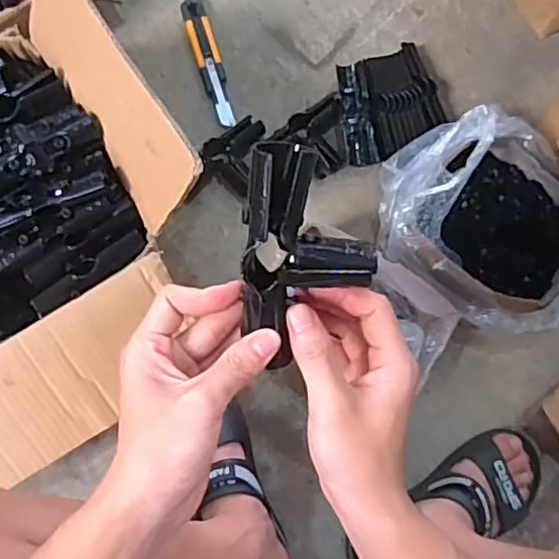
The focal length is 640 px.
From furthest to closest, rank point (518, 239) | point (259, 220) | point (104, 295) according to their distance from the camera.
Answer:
point (518, 239) > point (104, 295) > point (259, 220)

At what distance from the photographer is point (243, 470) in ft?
2.347

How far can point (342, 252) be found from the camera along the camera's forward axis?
376 mm

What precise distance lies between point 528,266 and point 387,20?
37.9 centimetres

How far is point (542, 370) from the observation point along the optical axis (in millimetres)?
814

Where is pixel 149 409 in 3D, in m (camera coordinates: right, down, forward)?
(-0.072, 0.072, 0.350)

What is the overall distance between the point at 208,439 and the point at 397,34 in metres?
0.698

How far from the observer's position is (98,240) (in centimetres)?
65.7

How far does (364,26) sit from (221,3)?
195 millimetres

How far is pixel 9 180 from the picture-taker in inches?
24.06

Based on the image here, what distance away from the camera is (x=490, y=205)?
31.30 inches

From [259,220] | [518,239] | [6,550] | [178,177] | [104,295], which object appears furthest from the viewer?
[518,239]

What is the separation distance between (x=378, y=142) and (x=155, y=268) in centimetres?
33.8

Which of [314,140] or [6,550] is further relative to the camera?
[314,140]

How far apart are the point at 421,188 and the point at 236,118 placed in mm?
256

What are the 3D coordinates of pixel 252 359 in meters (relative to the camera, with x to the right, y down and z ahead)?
(-0.016, 0.047, 0.370)

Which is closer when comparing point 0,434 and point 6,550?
point 6,550

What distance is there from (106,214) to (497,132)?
0.450m

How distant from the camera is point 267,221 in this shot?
1.141 feet

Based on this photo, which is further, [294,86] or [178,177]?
[294,86]

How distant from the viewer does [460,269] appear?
72.6cm

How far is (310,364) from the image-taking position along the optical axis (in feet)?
1.217

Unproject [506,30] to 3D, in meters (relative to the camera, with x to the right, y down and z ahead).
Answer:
(0.301, -0.331, 0.866)
